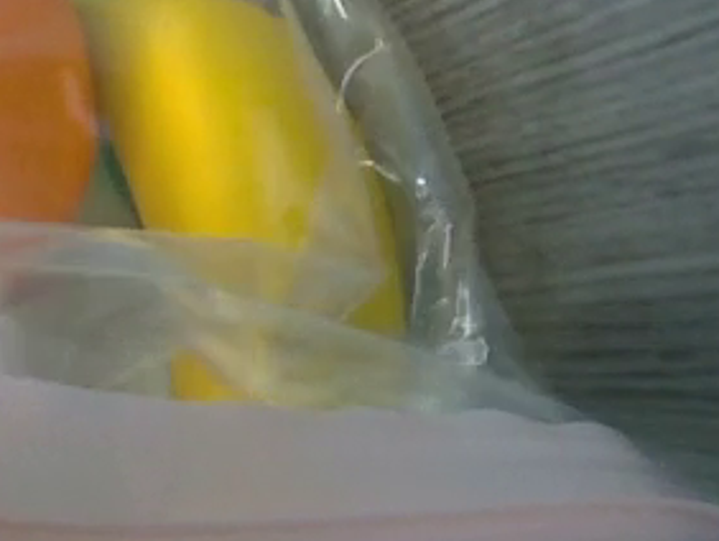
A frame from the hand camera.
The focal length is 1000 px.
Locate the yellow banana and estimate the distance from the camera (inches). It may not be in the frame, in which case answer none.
x=223, y=151, 5 in
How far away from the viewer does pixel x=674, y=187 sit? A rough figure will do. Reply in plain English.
From where the picture was taken, pixel x=674, y=187 is about 5 in away.
